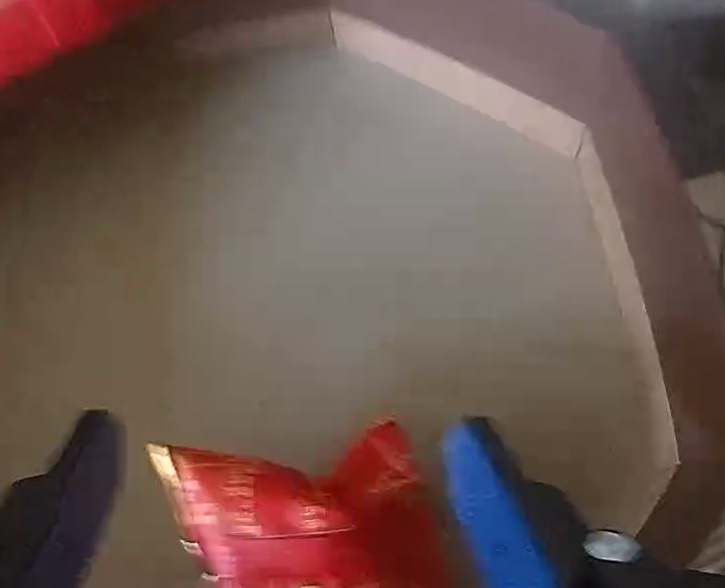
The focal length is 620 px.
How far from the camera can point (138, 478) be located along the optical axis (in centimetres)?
16.1

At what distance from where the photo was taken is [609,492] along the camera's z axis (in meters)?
0.142

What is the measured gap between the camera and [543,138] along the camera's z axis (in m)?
0.186

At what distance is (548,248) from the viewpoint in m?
0.176

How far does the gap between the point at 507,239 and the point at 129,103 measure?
0.480 ft

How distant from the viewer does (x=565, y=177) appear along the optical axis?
0.183 metres

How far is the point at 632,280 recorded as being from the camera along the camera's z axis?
158 millimetres

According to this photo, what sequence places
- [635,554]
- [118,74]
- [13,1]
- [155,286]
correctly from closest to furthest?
[635,554]
[13,1]
[155,286]
[118,74]

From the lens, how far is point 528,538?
0.267 feet

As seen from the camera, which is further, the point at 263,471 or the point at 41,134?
the point at 41,134

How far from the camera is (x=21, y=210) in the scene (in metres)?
0.195

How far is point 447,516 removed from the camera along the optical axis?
0.142 meters

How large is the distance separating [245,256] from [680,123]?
0.553 ft

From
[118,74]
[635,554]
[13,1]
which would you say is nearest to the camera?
[635,554]

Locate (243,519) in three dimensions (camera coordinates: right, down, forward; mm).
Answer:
(-26, 51, 130)

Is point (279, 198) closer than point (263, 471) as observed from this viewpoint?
No

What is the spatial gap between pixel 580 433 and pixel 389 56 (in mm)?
138

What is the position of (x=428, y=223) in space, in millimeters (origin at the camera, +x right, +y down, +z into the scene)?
(20, -21, 186)

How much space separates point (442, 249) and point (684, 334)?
0.076 meters

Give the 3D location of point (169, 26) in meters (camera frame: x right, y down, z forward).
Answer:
(-0.071, -0.101, 0.207)

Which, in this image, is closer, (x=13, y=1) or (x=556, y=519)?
(x=556, y=519)

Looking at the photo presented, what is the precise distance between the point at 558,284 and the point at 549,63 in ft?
0.209

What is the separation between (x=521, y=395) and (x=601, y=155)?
0.072 metres
